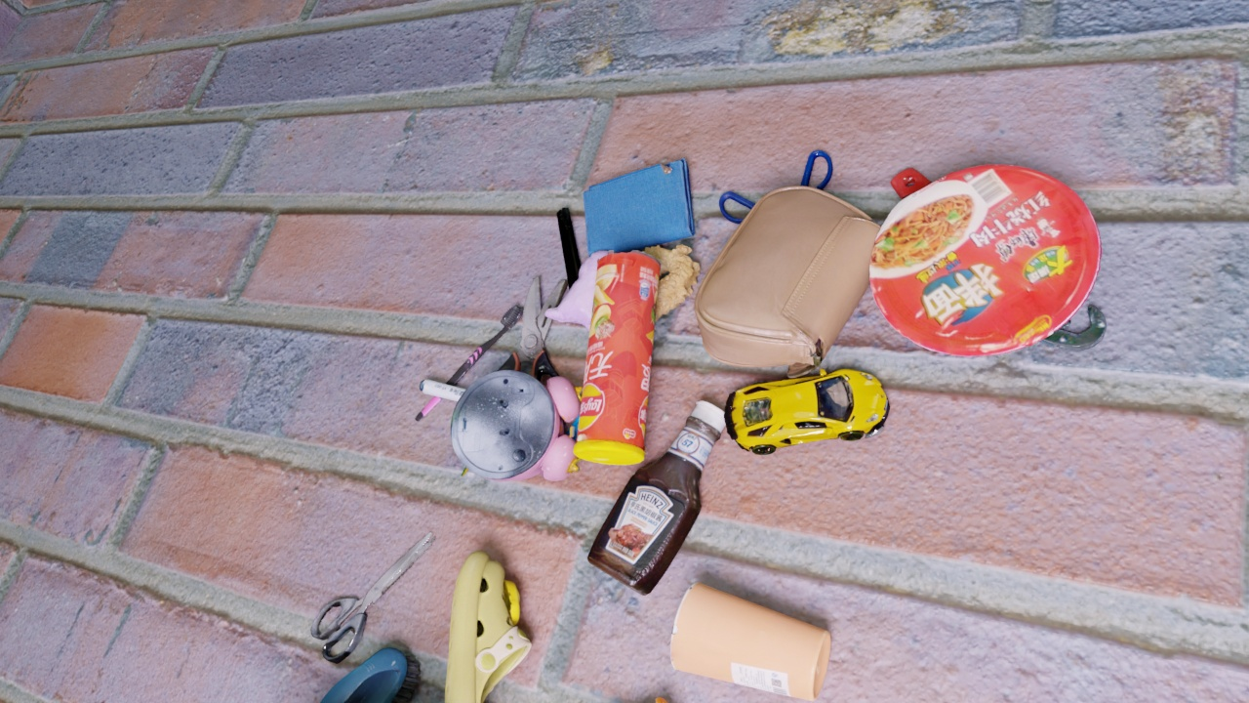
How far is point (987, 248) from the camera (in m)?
0.787
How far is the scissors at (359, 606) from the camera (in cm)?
99.2
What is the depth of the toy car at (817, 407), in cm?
86.3
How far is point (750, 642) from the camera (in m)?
0.730
